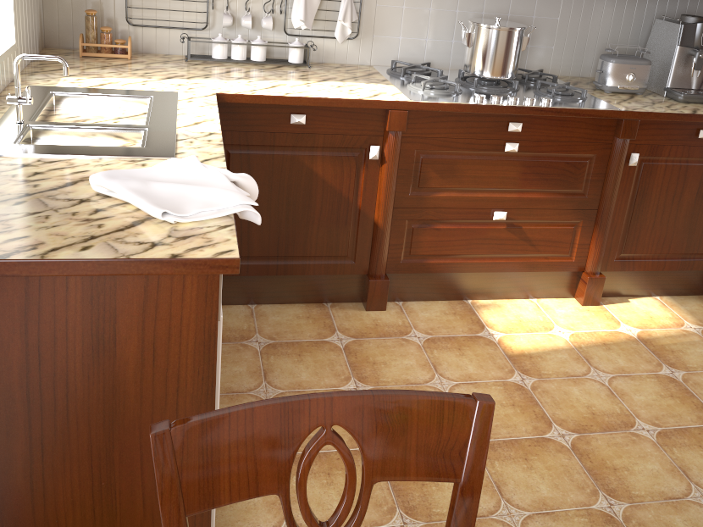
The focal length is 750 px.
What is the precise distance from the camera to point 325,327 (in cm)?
272

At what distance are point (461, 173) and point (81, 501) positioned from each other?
1729 millimetres

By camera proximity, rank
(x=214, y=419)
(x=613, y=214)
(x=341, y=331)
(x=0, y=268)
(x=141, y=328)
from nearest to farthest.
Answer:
(x=214, y=419) < (x=0, y=268) < (x=141, y=328) < (x=341, y=331) < (x=613, y=214)

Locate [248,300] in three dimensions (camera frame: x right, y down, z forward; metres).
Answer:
(-0.38, 0.13, 2.80)

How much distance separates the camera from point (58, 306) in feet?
4.22

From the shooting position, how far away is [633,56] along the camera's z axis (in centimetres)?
296

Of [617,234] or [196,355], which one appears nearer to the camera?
[196,355]

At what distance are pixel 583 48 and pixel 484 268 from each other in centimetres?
113

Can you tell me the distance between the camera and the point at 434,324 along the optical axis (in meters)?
2.81

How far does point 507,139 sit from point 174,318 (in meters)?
1.71

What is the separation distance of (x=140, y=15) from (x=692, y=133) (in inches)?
85.7

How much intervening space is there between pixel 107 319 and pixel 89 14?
1736 mm

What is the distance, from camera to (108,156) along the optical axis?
1713 mm

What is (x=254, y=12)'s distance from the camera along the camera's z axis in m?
2.87

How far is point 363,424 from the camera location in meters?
0.77

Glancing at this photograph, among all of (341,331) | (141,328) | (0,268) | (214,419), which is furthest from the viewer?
(341,331)

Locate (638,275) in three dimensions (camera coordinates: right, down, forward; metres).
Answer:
(1.19, 0.05, 3.12)

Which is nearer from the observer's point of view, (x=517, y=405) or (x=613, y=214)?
(x=517, y=405)

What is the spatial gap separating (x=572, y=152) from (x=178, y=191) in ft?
5.80

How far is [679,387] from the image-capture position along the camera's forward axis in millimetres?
2572

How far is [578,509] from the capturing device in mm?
2012

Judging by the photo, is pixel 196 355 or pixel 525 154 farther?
pixel 525 154

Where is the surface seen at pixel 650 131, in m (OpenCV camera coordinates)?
(1.14, -0.50, 2.80)
